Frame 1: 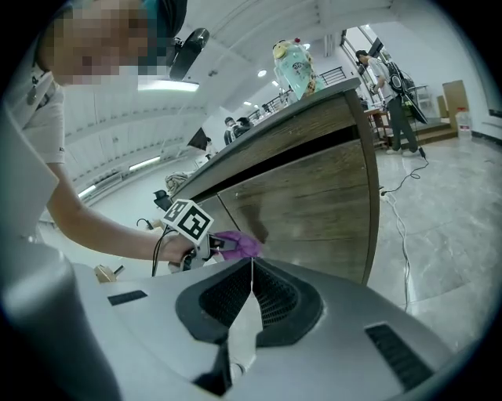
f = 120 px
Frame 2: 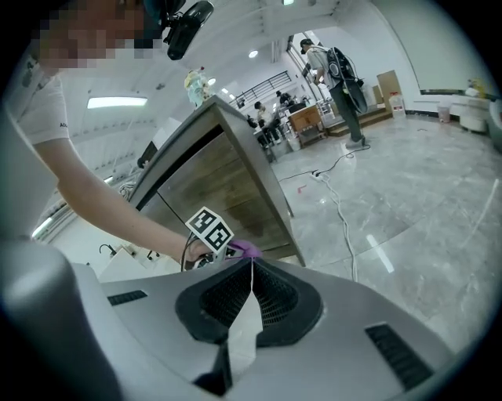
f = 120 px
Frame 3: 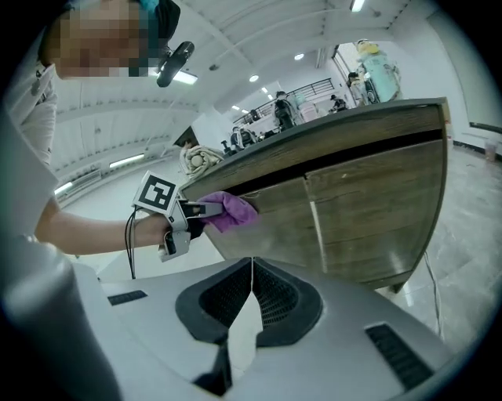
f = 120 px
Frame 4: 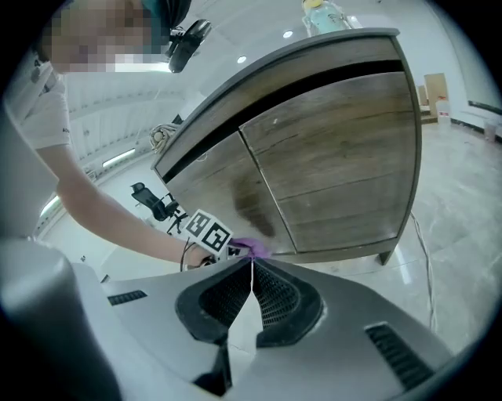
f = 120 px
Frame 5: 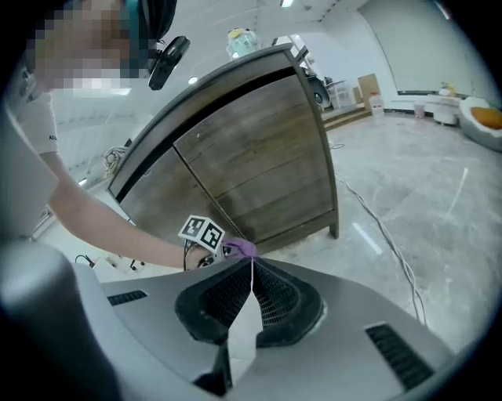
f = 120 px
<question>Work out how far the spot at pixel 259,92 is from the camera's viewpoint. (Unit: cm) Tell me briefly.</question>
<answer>Close to 22 cm.</answer>
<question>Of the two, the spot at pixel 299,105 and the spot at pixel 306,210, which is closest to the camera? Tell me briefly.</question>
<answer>That's the spot at pixel 299,105.</answer>
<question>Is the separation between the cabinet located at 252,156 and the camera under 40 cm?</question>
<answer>yes</answer>
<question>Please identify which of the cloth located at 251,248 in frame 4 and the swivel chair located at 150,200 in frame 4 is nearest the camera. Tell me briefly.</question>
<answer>The cloth is nearer the lens.</answer>
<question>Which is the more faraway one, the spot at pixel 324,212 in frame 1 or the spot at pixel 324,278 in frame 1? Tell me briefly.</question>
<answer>I'd go with the spot at pixel 324,212 in frame 1.</answer>
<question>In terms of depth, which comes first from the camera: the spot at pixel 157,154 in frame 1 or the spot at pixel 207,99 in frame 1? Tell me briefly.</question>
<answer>The spot at pixel 207,99 in frame 1, I think.</answer>
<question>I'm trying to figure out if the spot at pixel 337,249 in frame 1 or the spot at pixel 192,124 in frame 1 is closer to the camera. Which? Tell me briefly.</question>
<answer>The spot at pixel 337,249 in frame 1 sits closer.</answer>
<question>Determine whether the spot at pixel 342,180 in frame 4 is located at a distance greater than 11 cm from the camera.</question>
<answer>yes</answer>
